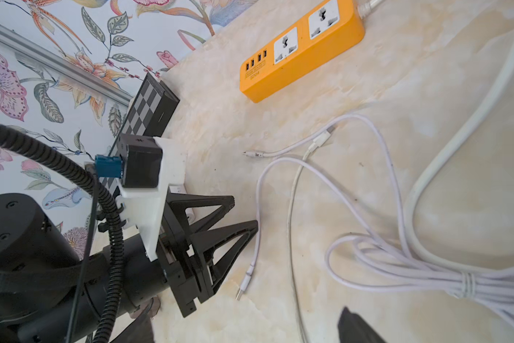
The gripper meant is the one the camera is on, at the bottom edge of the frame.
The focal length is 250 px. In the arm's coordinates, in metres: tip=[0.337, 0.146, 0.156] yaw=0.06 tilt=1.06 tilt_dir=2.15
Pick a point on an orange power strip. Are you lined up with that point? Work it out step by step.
Orange power strip: at (328, 31)
Going straight down, the gripper lands at: (371, 317)
Offset right in the picture ≈ 0.013 m (as if seen from straight overhead; perspective puts the point's pixel left of the landing spot)
Offset up in the picture ≈ 0.256 m
Picture right, in the arm's axes = (cos(yaw), sin(yaw)) = (cos(0.06), sin(0.06)) = (0.998, 0.060)
Picture up, in the arm's axes = (-sin(yaw), cos(yaw)) = (-0.060, 0.998)
Move = offset right × picture right + offset up × picture up = 0.013 × (0.998, 0.060) + 0.256 × (-0.060, 0.998) = (-0.002, 0.256) m
New position = tip + move = (0.337, 0.146) + (-0.002, 0.256) = (0.335, 0.402) m
Length of the move = √((-0.002)² + 0.256²) = 0.256 m
Lined up (within 0.02 m)? 0.256 ≥ 0.02, so no
